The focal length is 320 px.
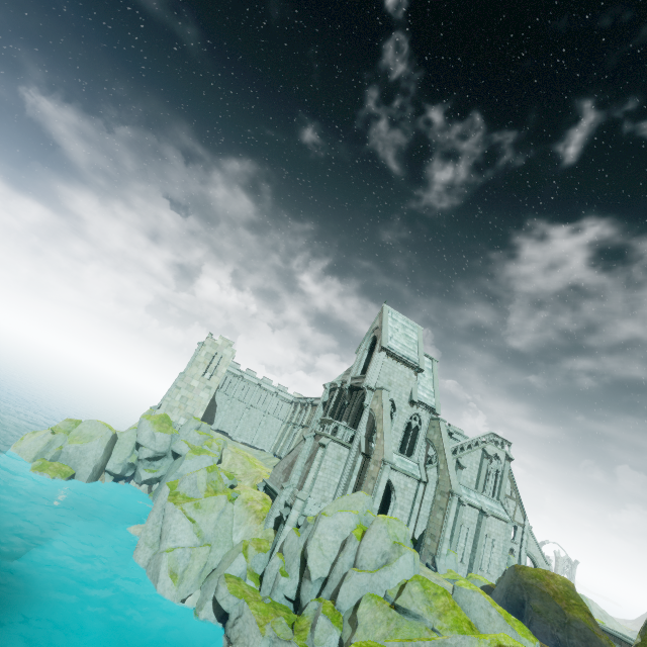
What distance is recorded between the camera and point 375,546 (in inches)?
710

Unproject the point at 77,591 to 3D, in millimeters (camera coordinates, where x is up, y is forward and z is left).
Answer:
(-16983, 20469, 15575)

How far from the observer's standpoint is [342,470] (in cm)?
2822

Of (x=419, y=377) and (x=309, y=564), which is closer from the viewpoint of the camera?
(x=309, y=564)

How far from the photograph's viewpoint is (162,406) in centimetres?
4316

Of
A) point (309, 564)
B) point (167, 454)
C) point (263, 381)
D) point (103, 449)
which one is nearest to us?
point (309, 564)

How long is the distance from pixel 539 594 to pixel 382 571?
10.5 m

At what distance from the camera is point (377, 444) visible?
1023 inches

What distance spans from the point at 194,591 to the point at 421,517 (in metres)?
20.0

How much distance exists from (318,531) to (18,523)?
25834 millimetres

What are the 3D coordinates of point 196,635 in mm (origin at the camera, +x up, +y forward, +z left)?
(-19342, 20062, 7868)

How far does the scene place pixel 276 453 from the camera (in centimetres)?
5675

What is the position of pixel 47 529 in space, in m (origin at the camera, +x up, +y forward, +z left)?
(-17.44, 27.42, 23.44)

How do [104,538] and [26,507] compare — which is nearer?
[104,538]

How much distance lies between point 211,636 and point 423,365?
2619 cm

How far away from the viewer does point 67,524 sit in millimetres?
27766

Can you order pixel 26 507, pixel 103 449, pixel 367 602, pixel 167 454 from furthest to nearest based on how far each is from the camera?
1. pixel 167 454
2. pixel 103 449
3. pixel 26 507
4. pixel 367 602

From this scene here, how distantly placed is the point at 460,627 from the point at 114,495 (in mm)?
36162

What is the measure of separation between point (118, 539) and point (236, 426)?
106 feet

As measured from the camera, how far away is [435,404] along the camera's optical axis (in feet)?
108

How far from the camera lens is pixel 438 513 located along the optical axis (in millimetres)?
26266

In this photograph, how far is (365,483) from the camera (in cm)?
2483

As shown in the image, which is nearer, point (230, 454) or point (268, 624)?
point (268, 624)
